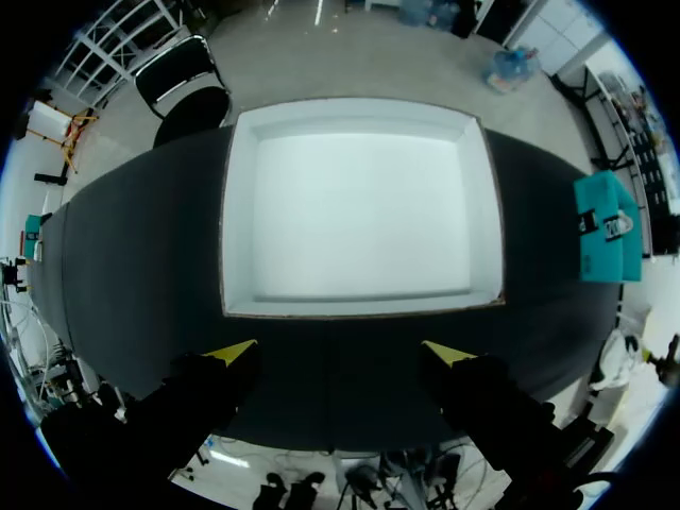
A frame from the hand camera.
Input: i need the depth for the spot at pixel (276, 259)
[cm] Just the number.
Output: 35.0
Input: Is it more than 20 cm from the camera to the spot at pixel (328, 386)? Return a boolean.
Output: True
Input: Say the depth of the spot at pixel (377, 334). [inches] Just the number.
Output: 13.8
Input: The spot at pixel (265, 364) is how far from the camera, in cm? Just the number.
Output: 35.1
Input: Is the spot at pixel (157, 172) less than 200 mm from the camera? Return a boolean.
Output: False
